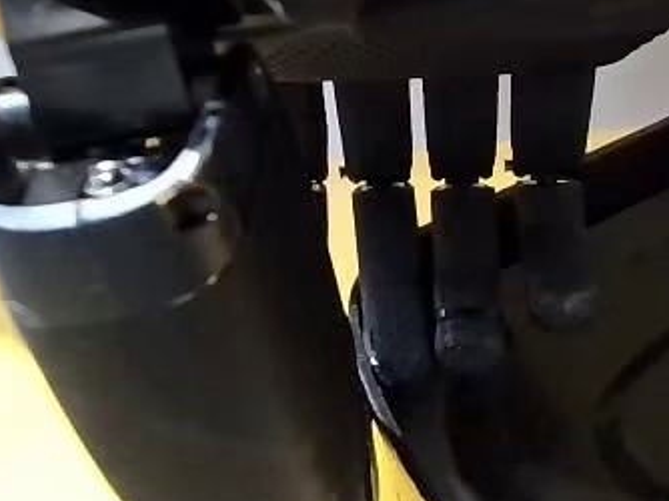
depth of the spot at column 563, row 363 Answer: 13 cm
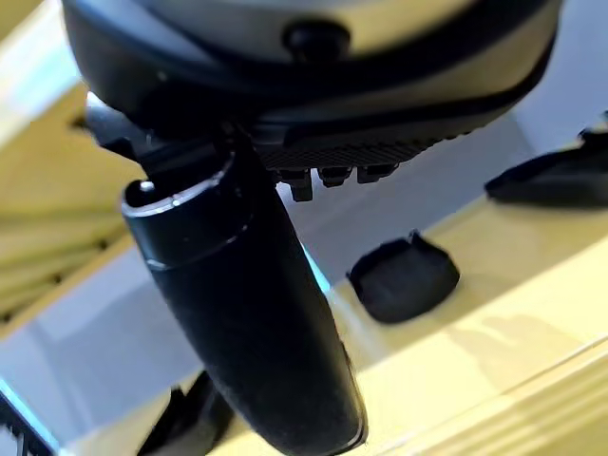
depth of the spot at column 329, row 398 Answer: 8 cm
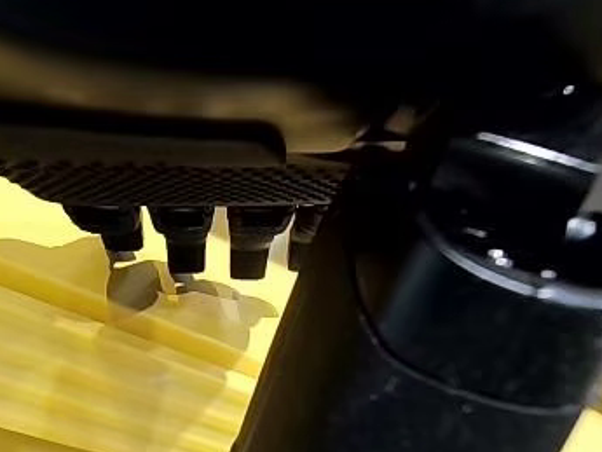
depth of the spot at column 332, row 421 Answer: 7 cm
